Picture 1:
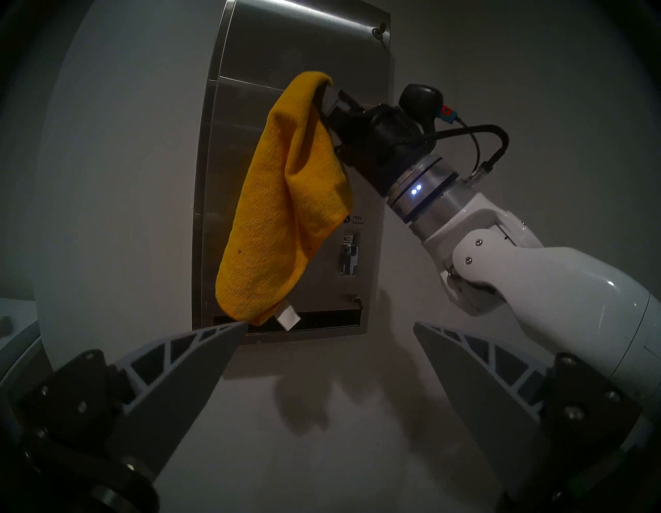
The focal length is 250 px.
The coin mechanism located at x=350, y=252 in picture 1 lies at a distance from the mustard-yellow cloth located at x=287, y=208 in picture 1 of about 21.4 centimetres.
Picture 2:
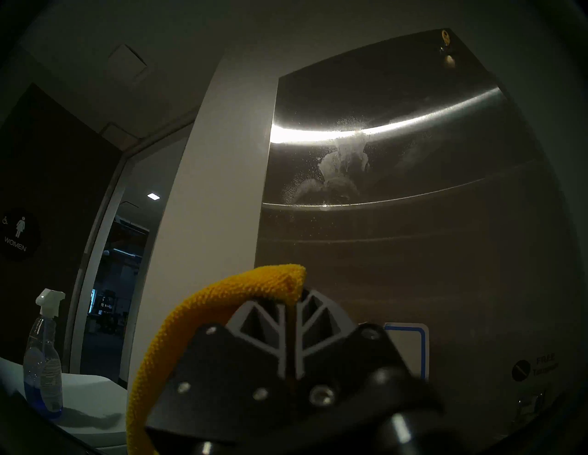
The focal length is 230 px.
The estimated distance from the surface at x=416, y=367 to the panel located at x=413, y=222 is 11.9 centimetres.
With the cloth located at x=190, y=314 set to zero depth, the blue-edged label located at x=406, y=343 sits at 7.1 centimetres.
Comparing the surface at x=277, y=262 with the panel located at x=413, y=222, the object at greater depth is the surface at x=277, y=262.
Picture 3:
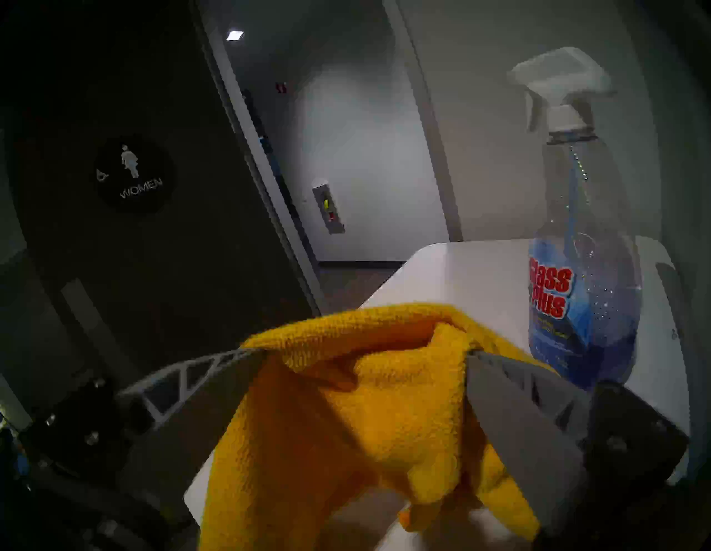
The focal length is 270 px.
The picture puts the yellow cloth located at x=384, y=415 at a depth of 11.3 centimetres.
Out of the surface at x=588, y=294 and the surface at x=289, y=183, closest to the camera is the surface at x=588, y=294.
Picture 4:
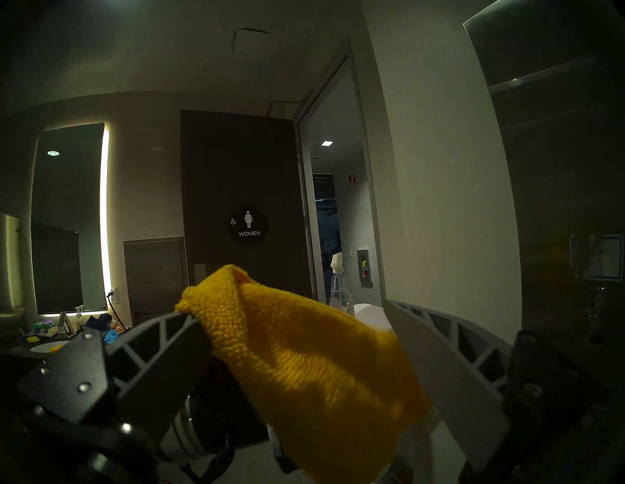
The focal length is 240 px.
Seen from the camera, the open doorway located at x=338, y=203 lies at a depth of 452.4 centimetres.
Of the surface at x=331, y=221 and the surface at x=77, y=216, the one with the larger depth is the surface at x=331, y=221.
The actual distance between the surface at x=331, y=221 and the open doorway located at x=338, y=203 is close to 42.9 centimetres.
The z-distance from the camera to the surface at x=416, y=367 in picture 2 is 15.0 centimetres.
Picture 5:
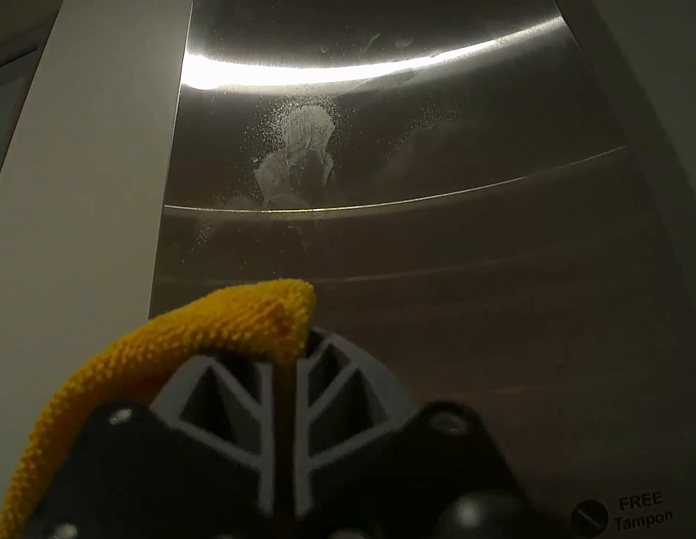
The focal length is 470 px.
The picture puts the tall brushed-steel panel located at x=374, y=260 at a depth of 27.1 centimetres.
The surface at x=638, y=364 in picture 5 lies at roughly 22.0 centimetres from the camera.
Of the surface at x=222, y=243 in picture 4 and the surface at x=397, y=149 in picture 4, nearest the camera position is the surface at x=397, y=149 in picture 4.
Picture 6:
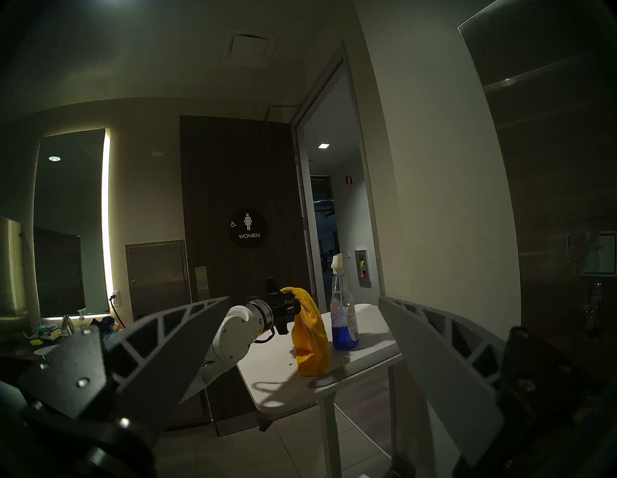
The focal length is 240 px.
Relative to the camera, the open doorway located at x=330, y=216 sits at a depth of 473.4 centimetres.
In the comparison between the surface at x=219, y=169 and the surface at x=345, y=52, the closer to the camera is the surface at x=345, y=52.
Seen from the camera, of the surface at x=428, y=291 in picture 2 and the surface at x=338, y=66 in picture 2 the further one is the surface at x=338, y=66 in picture 2.
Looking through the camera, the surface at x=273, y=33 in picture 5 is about 36.4 centimetres away.
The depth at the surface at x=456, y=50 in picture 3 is 47.2 centimetres.
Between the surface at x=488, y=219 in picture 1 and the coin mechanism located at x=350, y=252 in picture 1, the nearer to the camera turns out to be the surface at x=488, y=219 in picture 1.
